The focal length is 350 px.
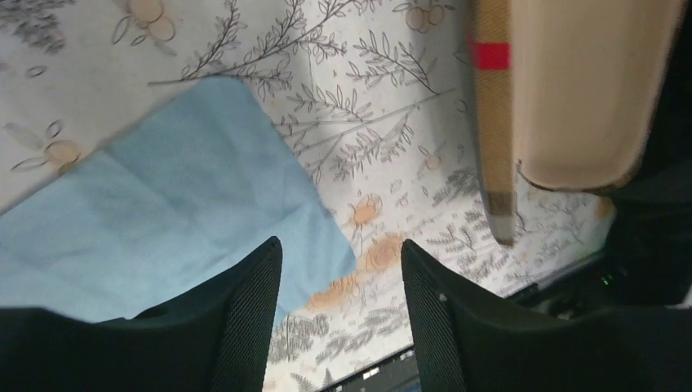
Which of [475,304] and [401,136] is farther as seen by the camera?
[401,136]

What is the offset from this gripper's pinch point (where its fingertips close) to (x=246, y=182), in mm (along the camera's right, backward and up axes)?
(-45, -12, 27)

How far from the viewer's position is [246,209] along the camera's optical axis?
0.554 ft

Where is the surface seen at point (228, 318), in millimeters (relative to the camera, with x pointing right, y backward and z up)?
(-28, -81, -28)

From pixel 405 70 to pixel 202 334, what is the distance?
0.14 meters

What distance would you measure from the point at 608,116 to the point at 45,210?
0.26 metres

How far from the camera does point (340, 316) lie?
0.24m

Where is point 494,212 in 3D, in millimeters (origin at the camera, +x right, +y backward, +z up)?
(72, -171, -6)

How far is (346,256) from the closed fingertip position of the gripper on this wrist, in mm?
64

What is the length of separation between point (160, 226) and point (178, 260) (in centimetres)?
2.1

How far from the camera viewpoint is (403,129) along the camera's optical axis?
0.18m

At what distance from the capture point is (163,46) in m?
0.12

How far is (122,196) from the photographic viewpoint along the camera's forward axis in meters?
0.14

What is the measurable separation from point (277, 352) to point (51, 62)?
19.5 centimetres

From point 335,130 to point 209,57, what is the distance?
0.203 feet

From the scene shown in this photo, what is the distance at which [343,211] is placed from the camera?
193 millimetres

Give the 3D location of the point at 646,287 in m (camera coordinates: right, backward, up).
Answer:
(0.273, -0.317, -0.080)

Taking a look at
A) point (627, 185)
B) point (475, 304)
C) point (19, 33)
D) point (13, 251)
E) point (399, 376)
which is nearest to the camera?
point (475, 304)

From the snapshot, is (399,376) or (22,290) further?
(399,376)

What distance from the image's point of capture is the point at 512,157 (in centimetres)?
14.6

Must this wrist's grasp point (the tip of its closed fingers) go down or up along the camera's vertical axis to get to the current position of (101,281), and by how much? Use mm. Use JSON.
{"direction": "down", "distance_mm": 18}

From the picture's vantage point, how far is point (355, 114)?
0.17 m

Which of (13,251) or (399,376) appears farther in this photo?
(399,376)

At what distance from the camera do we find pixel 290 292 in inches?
8.20

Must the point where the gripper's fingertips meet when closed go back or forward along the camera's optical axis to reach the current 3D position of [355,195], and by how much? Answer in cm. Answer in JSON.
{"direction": "forward", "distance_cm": 4.1}

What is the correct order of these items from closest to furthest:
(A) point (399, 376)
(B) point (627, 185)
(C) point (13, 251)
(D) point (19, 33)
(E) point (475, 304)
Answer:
1. (E) point (475, 304)
2. (D) point (19, 33)
3. (C) point (13, 251)
4. (B) point (627, 185)
5. (A) point (399, 376)
